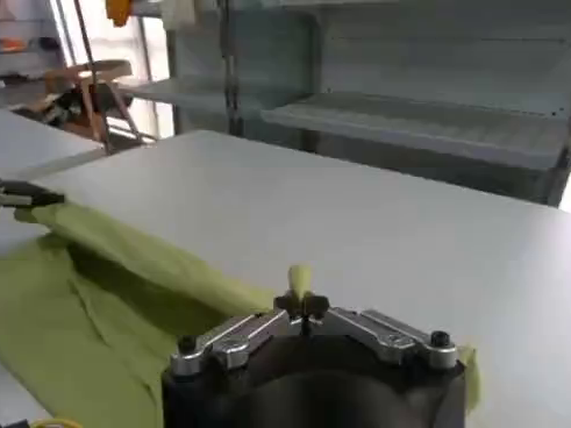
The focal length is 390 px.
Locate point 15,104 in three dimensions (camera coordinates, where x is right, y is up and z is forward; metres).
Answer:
(-2.143, 0.871, 3.085)

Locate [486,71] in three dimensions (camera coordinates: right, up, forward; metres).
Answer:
(0.631, 0.445, 1.196)

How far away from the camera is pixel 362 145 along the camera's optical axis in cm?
151.7

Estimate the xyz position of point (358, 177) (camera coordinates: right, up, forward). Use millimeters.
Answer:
(122, 60, 640)

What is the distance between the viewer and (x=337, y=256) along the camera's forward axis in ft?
1.44

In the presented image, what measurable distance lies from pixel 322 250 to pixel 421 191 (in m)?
0.23

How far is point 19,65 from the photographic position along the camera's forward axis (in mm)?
3188

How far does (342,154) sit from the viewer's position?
5.229 feet

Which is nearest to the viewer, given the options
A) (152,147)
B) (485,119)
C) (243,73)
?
(152,147)

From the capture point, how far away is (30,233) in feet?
1.70

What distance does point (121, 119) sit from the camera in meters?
2.82

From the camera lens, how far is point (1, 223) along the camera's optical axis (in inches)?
21.53

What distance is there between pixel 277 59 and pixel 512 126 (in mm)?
796

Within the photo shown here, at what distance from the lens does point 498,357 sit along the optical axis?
300 millimetres

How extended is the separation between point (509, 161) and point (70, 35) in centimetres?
360.3

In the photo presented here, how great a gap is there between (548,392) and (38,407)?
1.218 feet

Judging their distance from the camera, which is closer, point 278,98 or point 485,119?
point 485,119

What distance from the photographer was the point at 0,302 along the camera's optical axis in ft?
1.26

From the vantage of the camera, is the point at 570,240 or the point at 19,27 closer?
the point at 570,240

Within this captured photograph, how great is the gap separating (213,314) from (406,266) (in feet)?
0.68

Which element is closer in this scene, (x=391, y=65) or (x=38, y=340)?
(x=38, y=340)

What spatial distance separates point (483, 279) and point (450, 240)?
7.8cm

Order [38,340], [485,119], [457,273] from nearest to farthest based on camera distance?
[38,340]
[457,273]
[485,119]
